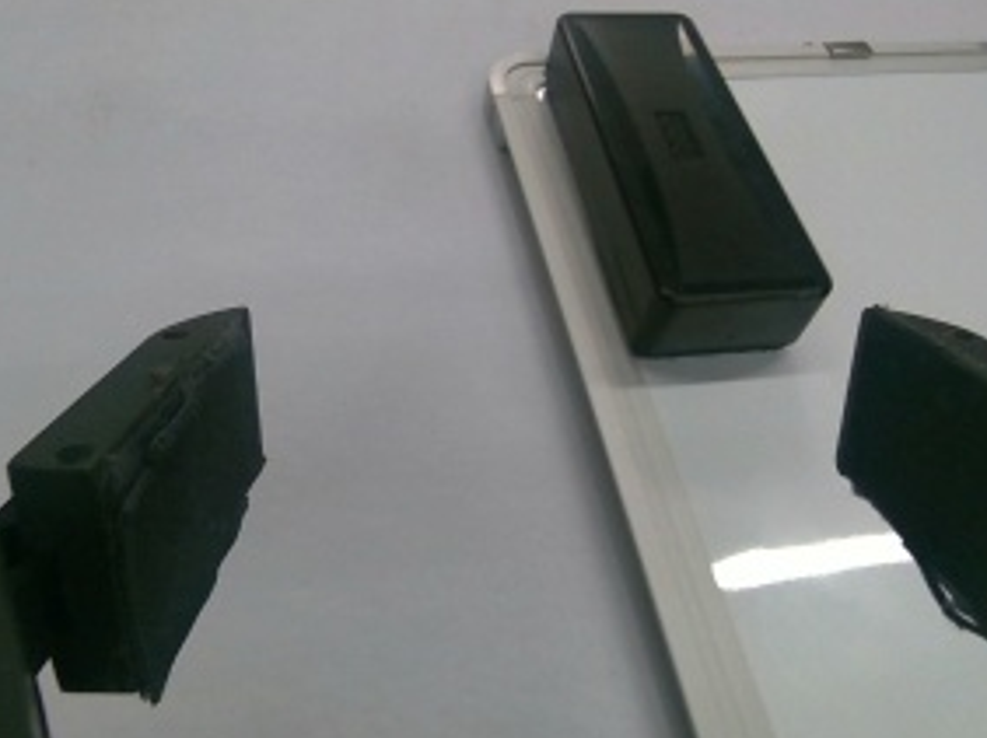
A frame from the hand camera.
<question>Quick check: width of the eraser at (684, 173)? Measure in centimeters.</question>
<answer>approximately 5.3 centimeters</answer>
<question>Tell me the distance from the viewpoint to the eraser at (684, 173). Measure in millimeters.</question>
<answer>approximately 216 millimeters</answer>
